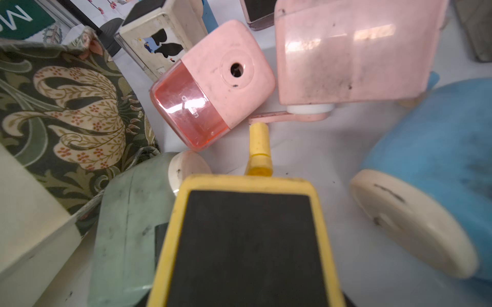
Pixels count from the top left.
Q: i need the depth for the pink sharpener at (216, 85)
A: Looking through the camera, the pink sharpener at (216, 85) is about 10.9 centimetres away.
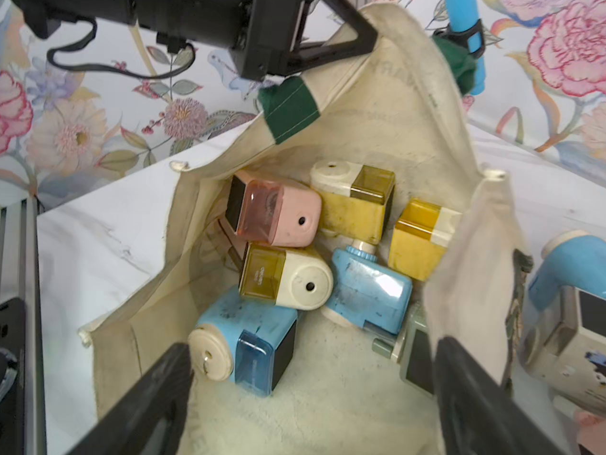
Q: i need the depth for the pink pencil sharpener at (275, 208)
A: Looking through the camera, the pink pencil sharpener at (275, 208) is about 30.5 centimetres away.
